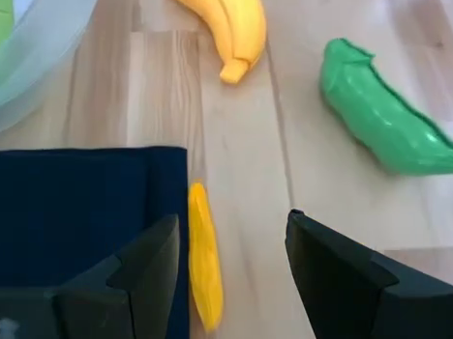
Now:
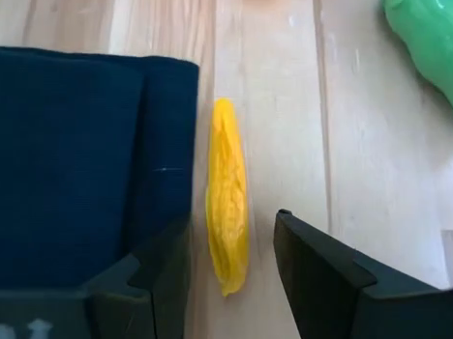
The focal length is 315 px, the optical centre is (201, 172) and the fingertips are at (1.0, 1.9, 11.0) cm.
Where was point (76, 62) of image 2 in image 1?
[96, 157]
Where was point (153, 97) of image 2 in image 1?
[156, 176]
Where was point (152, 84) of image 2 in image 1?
[154, 166]
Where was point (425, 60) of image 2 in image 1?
[355, 126]
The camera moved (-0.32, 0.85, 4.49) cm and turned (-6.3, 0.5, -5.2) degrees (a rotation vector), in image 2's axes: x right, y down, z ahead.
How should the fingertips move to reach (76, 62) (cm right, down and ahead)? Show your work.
Match in image 1: (96, 157)
Lens distortion: small
Without the rotation = (96, 157) rotated by (6.3, -0.5, 5.2) degrees = (95, 112)
Disparity in y = 112 - 62 = 50 px
Pixels from centre = 112 - 172 = -60 px
Depth = (focal length · move down - pixels from centre · move ahead) / disparity = (315 · 0.85 - (-60) · 4.49) / 50 = (267.75 - (-269.4)) / 50 = 537.15 / 50 = 10.7 cm
Right of the camera = (x - centre x) · depth / focal length = (76 - 201) · 10.7 / 315 = -4.2 cm
Down from the camera = (y - centre y) · depth / focal length = (62 - 172) · 10.7 / 315 = -3.7 cm
Offset = (right, down, depth) - fingertips = (-4.2, -3.7, 10.7) - (1.0, 1.9, 11.0) = (-5.2, -5.6, -0.3) cm
Is that point where the fingertips would close? no
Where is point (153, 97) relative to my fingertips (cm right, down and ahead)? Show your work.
Match in image 1: (156, 176)
Lens distortion: small
Without the rotation = (156, 176) rotated by (6.3, -0.5, 5.2) degrees = (154, 137)
Disparity in y = 137 - 97 = 40 px
Pixels from centre = 137 - 172 = -35 px
Depth = (focal length · move down - pixels from centre · move ahead) / disparity = (315 · 0.85 - (-35) · 4.49) / 40 = (267.75 - (-157.15)) / 40 = 424.9 / 40 = 10.6 cm
Right of the camera = (x - centre x) · depth / focal length = (153 - 201) · 10.6 / 315 = -1.6 cm
Down from the camera = (y - centre y) · depth / focal length = (97 - 172) · 10.6 / 315 = -2.5 cm
Offset = (right, down, depth) - fingertips = (-1.6, -2.5, 10.6) - (1.0, 1.9, 11.0) = (-2.6, -4.4, -0.4) cm
Is that point where the fingertips would close? no
